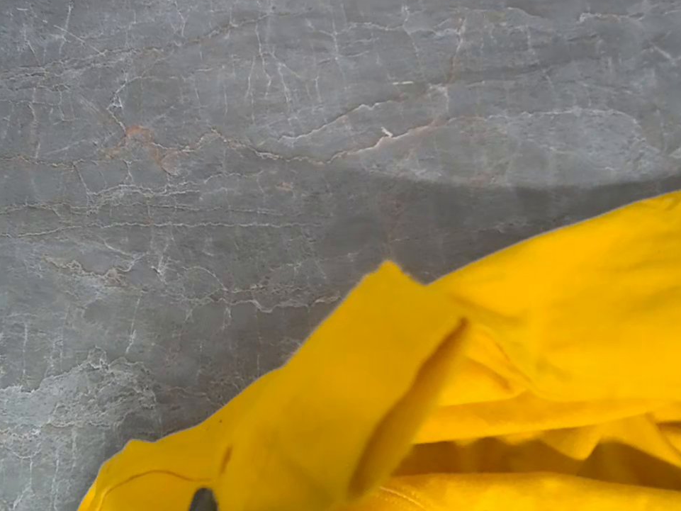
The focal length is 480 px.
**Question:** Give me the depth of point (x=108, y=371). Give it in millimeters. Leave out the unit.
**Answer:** 243

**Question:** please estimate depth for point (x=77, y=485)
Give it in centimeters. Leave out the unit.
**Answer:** 23.2

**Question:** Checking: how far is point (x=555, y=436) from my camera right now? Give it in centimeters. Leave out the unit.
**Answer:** 25.4

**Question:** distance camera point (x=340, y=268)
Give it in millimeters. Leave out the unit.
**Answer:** 269

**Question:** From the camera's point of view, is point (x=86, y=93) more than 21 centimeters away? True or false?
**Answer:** true

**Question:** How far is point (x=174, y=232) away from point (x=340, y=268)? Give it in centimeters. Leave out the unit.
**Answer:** 9.6

